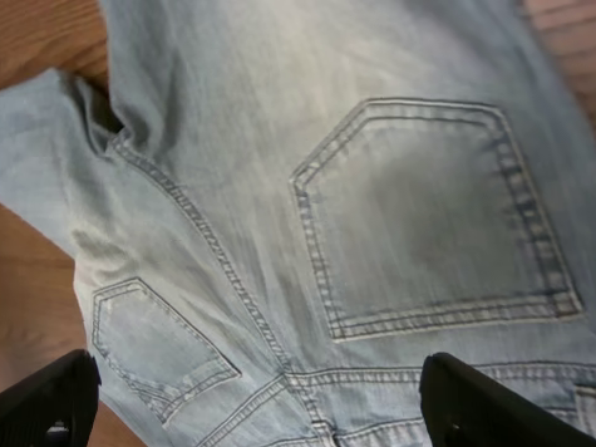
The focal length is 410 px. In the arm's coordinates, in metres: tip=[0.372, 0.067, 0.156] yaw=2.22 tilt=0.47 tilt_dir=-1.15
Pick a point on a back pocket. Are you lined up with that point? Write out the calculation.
Back pocket: at (432, 220)
Spot straight below the gripper: (388, 204)
Error right in the image ≈ 0.024 m
Error up in the image ≈ -0.006 m
Image right, in the arm's axes = (cos(yaw), sin(yaw)) = (cos(2.22), sin(2.22)) = (-0.605, 0.797)
Image up, in the arm's axes = (-sin(yaw), cos(yaw)) = (-0.797, -0.605)
Move = error right · image right + error up · image up = 0.024 · (-0.605, 0.797) + (-0.006) · (-0.797, -0.605) = (-0.010, 0.023) m
Goal = tip + move = (0.372, 0.067) + (-0.010, 0.023) = (0.362, 0.090) m
Distance to move = √((-0.010)² + 0.023²) = 0.025 m
Lined up (within 0.02 m)? 0.025 ≥ 0.02, so no
